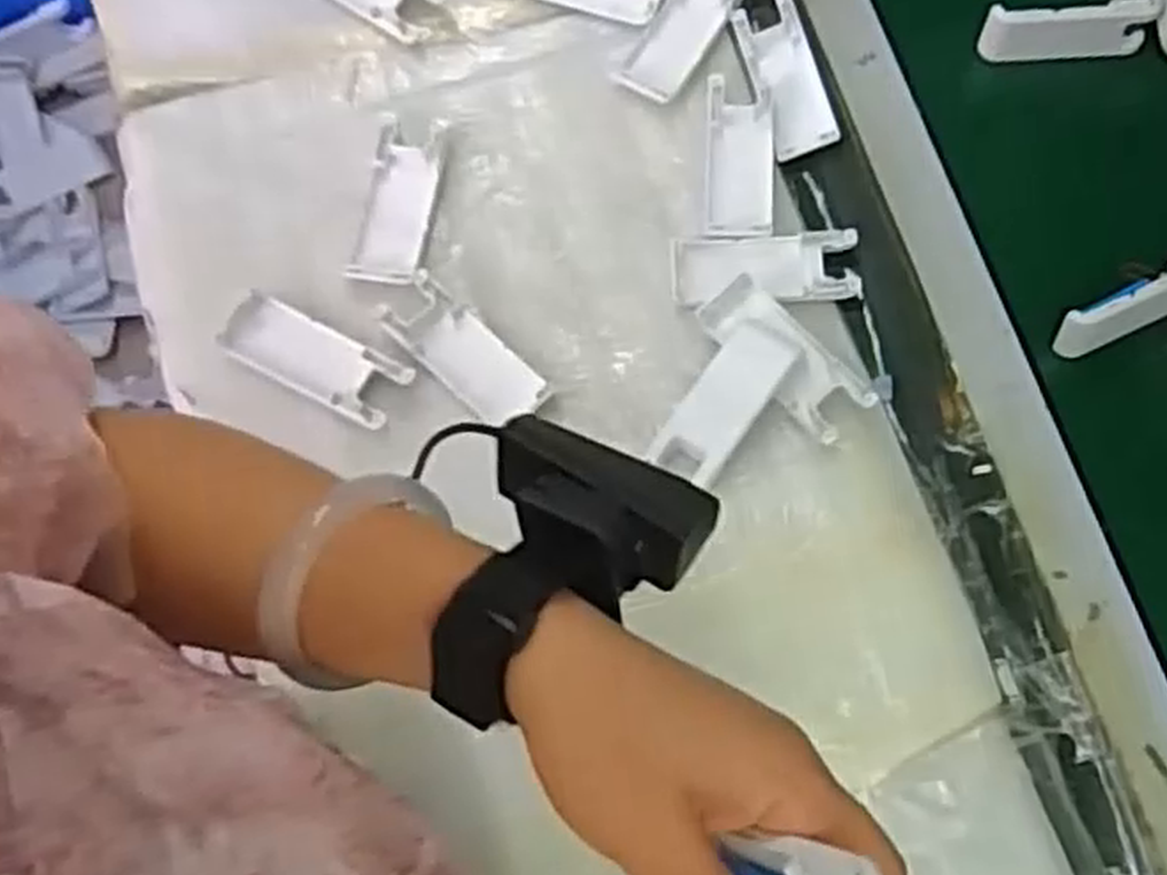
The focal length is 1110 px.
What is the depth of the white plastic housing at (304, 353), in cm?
60.3
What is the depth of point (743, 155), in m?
0.64
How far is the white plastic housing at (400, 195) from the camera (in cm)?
63.4
